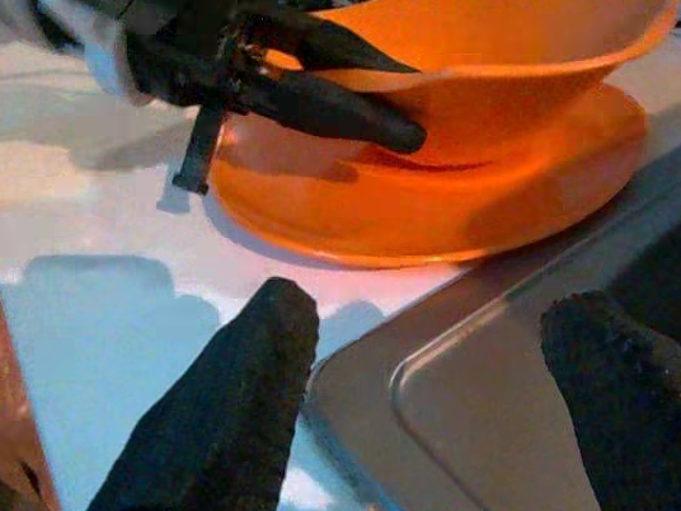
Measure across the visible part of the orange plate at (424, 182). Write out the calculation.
Real span: about 19.9 cm
Edge pixels: (218, 200), (637, 164)
Apparent span = sqrt((637 - 218)^2 + (200 - 164)^2) = 421 px
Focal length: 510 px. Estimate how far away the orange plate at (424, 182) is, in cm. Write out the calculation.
Depth = focal length * real span / apparent span = 510 * 19.9 / 421 = 24.1 cm
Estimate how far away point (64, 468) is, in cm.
15.2
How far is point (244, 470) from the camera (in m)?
0.065
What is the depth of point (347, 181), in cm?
25.4
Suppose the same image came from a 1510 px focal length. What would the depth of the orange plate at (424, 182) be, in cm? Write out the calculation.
Depth = focal length * real span / apparent span = 1510 * 19.9 / 421 = 71.4 cm
